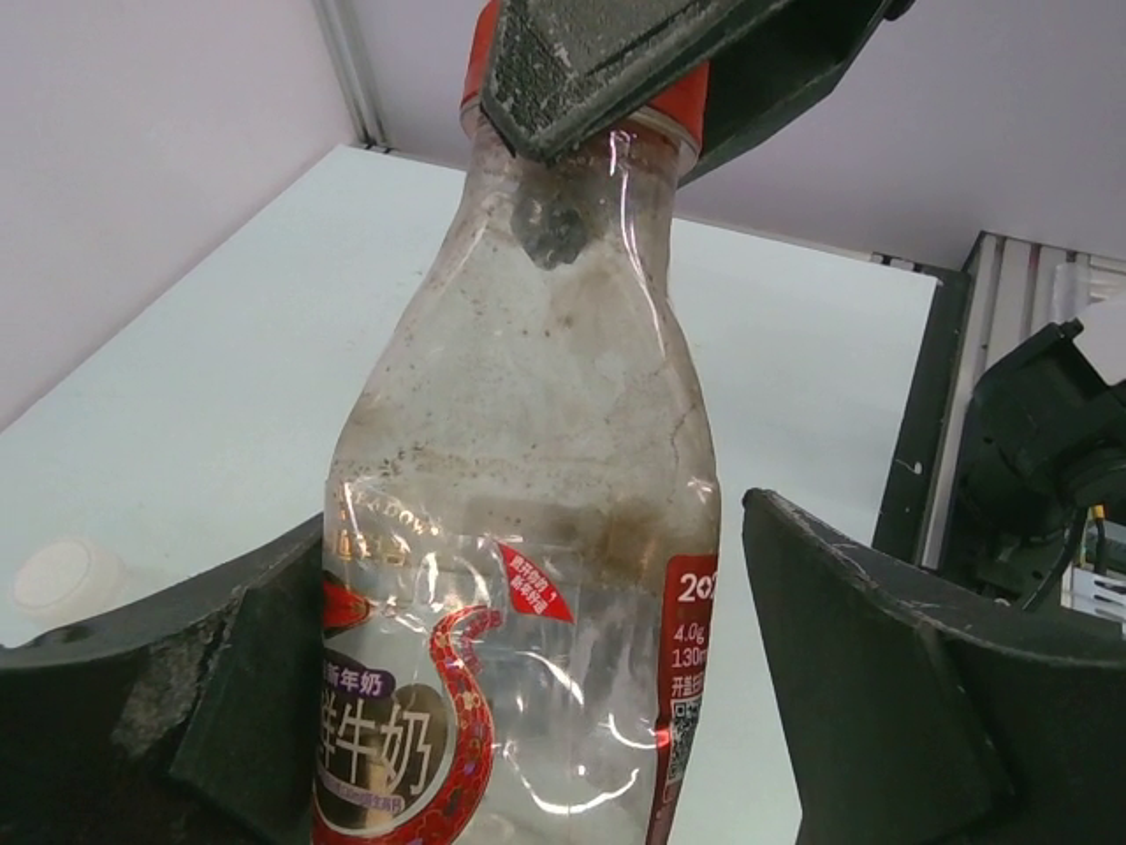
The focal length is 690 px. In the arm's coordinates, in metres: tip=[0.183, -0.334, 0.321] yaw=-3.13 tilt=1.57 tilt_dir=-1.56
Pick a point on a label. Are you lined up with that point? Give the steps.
Label: pixel (690, 581)
Spot straight below the gripper: (560, 509)
Offset right in the picture ≈ 0.023 m
Offset up in the picture ≈ -0.033 m
Picture right, in the arm's axes = (cos(yaw), sin(yaw)) = (cos(-3.13), sin(-3.13)) = (-1.000, -0.012)
Picture up, in the arm's axes = (-sin(yaw), cos(yaw)) = (0.012, -1.000)
Move = offset right × picture right + offset up × picture up = 0.023 × (-1.000, -0.012) + (-0.033) × (0.012, -1.000) = (-0.023, 0.033) m
New position = tip + move = (0.183, -0.334) + (-0.023, 0.033) = (0.160, -0.301) m
Distance to move = √((-0.023)² + 0.033²) = 0.040 m
Lined up (within 0.02 m)? 0.040 ≥ 0.02, so no
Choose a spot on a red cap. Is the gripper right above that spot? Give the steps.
Red cap: pixel (681, 101)
Spot straight below the gripper: (560, 509)
Offset right in the picture ≈ 0.026 m
Offset up in the picture ≈ 0.030 m
Picture right, in the arm's axes = (cos(yaw), sin(yaw)) = (cos(-3.13), sin(-3.13)) = (-1.000, -0.012)
Picture up, in the arm's axes = (-sin(yaw), cos(yaw)) = (0.012, -1.000)
Move = offset right × picture right + offset up × picture up = 0.026 × (-1.000, -0.012) + 0.030 × (0.012, -1.000) = (-0.026, -0.030) m
New position = tip + move = (0.183, -0.334) + (-0.026, -0.030) = (0.157, -0.364) m
Distance to move = √((-0.026)² + (-0.030)²) = 0.040 m
Lined up (within 0.02 m)? 0.040 ≥ 0.02, so no
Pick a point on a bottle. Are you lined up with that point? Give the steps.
Bottle: pixel (521, 500)
Spot straight below the gripper: (560, 509)
Offset right in the picture ≈ -0.002 m
Offset up in the picture ≈ -0.025 m
Picture right, in the arm's axes = (cos(yaw), sin(yaw)) = (cos(-3.13), sin(-3.13)) = (-1.000, -0.012)
Picture up, in the arm's axes = (-sin(yaw), cos(yaw)) = (0.012, -1.000)
Move = offset right × picture right + offset up × picture up = -0.002 × (-1.000, -0.012) + (-0.025) × (0.012, -1.000) = (0.002, 0.025) m
New position = tip + move = (0.183, -0.334) + (0.002, 0.025) = (0.185, -0.309) m
Distance to move = √(0.002² + 0.025²) = 0.025 m
Lined up (within 0.02 m)? 0.025 ≥ 0.02, so no
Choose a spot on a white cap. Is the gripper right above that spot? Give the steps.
White cap: pixel (73, 580)
Spot straight below the gripper: (560, 509)
Offset right in the picture ≈ -0.188 m
Offset up in the picture ≈ 0.035 m (measured in the arm's xy plane; from this camera angle, the point appears below the landing spot)
Picture right, in the arm's axes = (cos(yaw), sin(yaw)) = (cos(-3.13), sin(-3.13)) = (-1.000, -0.012)
Picture up, in the arm's axes = (-sin(yaw), cos(yaw)) = (0.012, -1.000)
Move = offset right × picture right + offset up × picture up = -0.188 × (-1.000, -0.012) + 0.035 × (0.012, -1.000) = (0.188, -0.033) m
New position = tip + move = (0.183, -0.334) + (0.188, -0.033) = (0.371, -0.367) m
Distance to move = √(0.188² + (-0.033)²) = 0.191 m
Lined up (within 0.02 m)? 0.191 ≥ 0.02, so no
